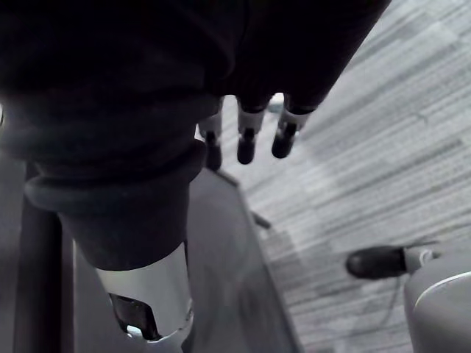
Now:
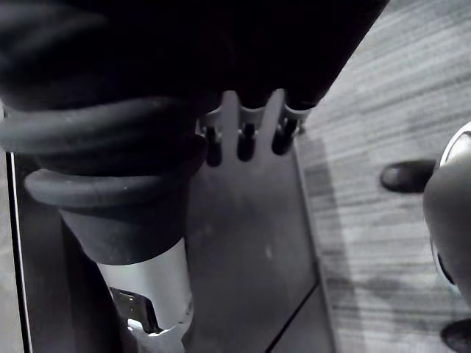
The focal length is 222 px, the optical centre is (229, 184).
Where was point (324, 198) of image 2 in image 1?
[303, 289]
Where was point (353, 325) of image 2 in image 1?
out of view
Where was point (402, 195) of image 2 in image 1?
[371, 281]
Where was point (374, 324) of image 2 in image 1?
out of view
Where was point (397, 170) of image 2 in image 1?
[359, 258]
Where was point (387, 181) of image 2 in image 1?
[354, 268]
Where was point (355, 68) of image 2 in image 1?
[302, 172]
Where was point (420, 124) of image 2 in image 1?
[365, 214]
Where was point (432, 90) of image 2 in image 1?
[365, 186]
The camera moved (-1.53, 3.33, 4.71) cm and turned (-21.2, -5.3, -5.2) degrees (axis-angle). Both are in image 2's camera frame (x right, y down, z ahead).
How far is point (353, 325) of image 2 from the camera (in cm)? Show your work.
In image 1: out of view, so can't triangulate
Depth by eye ≈ 52.0 cm
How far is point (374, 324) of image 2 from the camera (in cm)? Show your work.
In image 1: out of view, so can't triangulate
Depth by eye ≈ 49.7 cm
